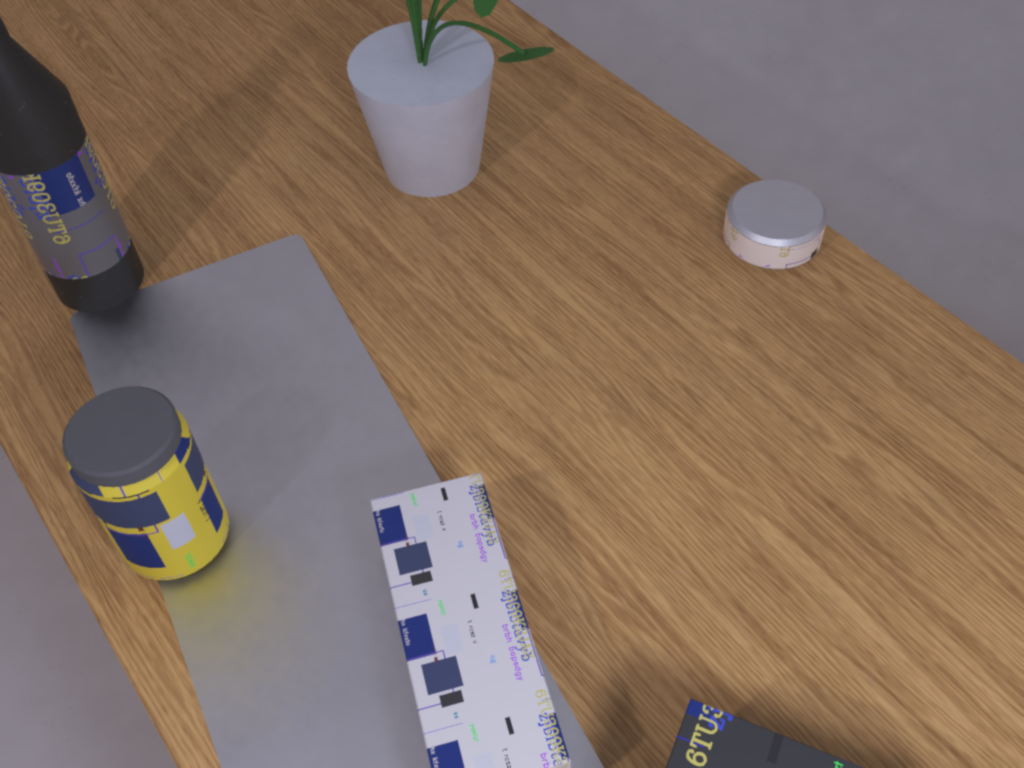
Query: need distance the can at [774, 224] to the jar at [146, 482]
In centimeters, please.
Result: 55 centimeters
Query: What is the depth value of the jar at [146, 482] (centimeters)?
Result: 66 centimeters
Query: Out of the can at [774, 224] and the spot at [488, 634], which is closer in?
Result: the spot at [488, 634]
